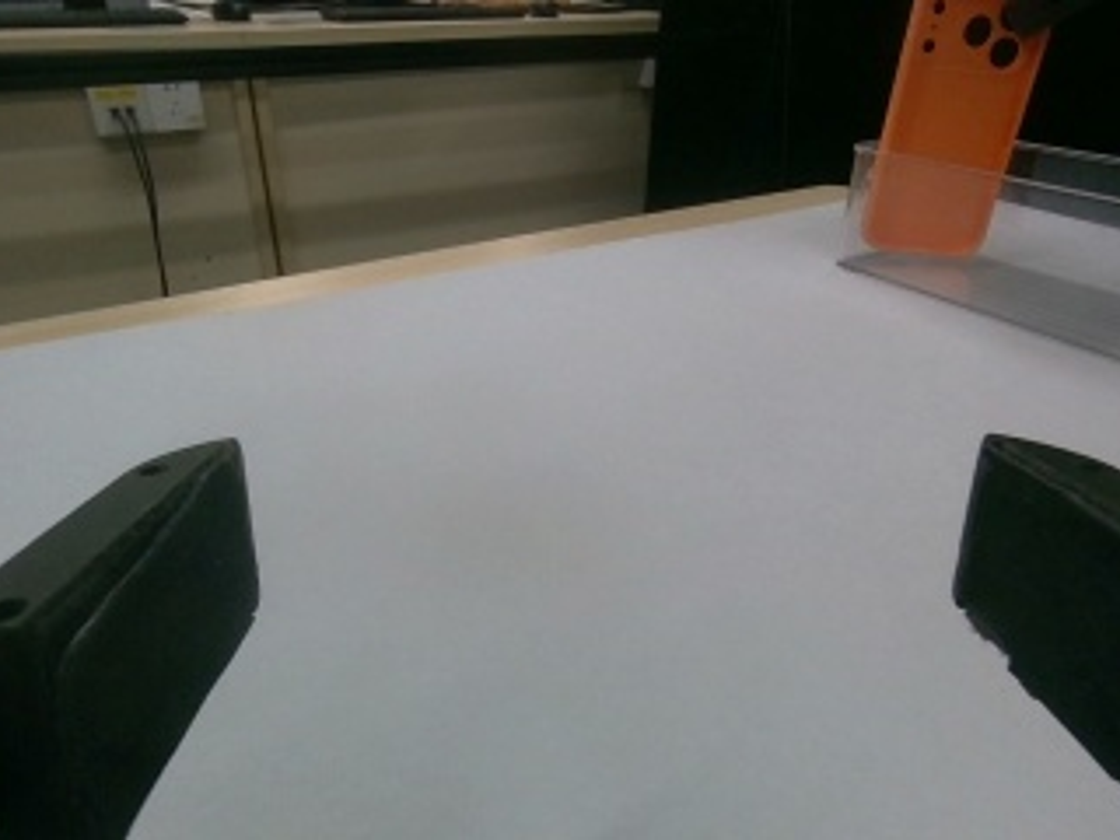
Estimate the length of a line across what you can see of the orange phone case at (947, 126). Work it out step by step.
Physical size ≈ 7.0 cm
Edges: (890, 112), (1013, 142)
Apparent size = √((1013 - 890)² + (142 - 112)²) = 127 px
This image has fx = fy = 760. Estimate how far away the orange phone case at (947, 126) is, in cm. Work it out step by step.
Depth = focal length × physical size / apparent size = 760 × 7.0 / 127 = 41.9 cm
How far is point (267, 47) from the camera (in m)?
1.283
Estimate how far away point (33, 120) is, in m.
1.162
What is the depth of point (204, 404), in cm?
31.7
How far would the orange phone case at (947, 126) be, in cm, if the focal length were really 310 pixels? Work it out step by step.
Depth = focal length × physical size / apparent size = 310 × 7.0 / 127 = 17.1 cm
